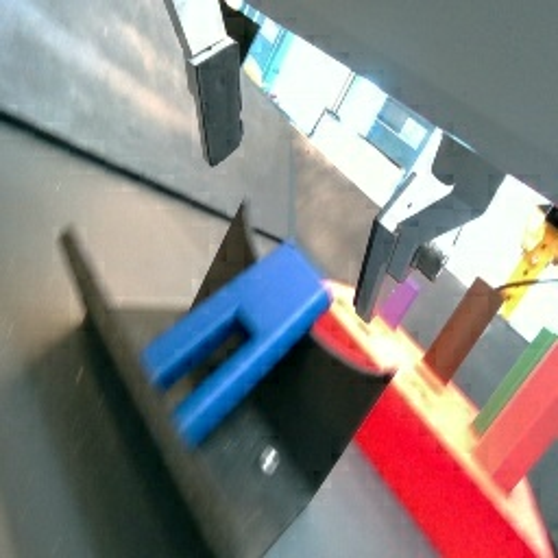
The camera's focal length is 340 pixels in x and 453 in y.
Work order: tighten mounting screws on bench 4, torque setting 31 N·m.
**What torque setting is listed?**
The listed torque setting is 31 N·m.

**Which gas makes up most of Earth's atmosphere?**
Nitrogen makes up most of Earth's atmosphere.

**Guess how far pixel (103, 223) is from the lens.**
Approx. 25.2cm.

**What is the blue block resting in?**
A dark, curved holder.

**Can you tell how far the point near (328, 410) is from the camera?**
Approx. 18.1cm.

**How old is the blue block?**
The photo can't show how old the blue block is.

**Could you check which is nearer to the camera, pixel (482, 262) or pixel (123, 201)?**
Pixel (123, 201).

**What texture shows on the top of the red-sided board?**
It has a pale, wood-like surface.

